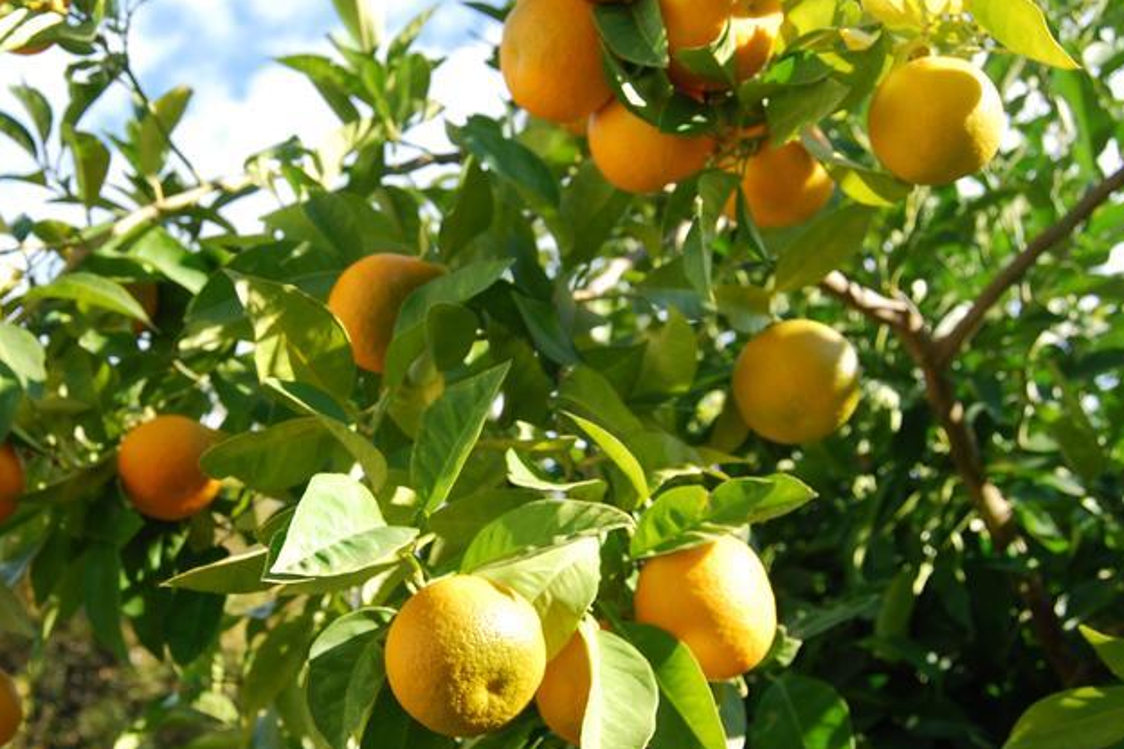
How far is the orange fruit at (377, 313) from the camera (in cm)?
77.1
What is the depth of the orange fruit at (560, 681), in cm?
56.7
